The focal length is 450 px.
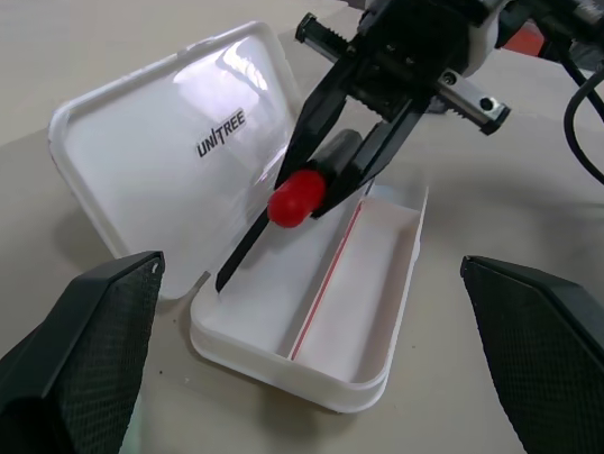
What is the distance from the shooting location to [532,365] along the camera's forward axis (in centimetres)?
7.6

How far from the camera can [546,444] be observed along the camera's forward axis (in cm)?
7.1

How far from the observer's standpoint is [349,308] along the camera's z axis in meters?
0.207

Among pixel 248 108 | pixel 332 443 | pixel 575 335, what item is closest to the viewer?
pixel 575 335

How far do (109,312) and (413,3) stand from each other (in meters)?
0.182

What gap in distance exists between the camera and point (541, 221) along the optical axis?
0.973 feet

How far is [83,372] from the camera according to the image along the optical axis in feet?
0.202

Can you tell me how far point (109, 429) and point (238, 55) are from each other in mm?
220

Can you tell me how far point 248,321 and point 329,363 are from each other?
0.040 metres

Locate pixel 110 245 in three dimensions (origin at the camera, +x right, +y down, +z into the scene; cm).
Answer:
(-6.9, 0.7, 15.6)

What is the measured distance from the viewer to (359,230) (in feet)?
0.834

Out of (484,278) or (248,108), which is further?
(248,108)

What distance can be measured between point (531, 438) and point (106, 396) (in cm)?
7.2

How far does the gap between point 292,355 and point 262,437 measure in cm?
3.1

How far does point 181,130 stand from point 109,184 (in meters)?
0.051

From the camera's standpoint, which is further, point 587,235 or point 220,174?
point 587,235

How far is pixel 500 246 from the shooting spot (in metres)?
0.267

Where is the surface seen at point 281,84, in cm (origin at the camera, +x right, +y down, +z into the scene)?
(-1.4, -9.2, 28.8)

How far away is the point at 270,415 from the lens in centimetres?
16.3

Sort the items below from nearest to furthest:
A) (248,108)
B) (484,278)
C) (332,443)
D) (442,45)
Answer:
(484,278) < (332,443) < (442,45) < (248,108)

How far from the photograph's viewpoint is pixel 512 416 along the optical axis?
3.22 inches

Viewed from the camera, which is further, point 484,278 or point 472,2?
point 472,2

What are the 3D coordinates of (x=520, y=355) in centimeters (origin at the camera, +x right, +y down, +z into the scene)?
(3.9, 2.3, 8.0)
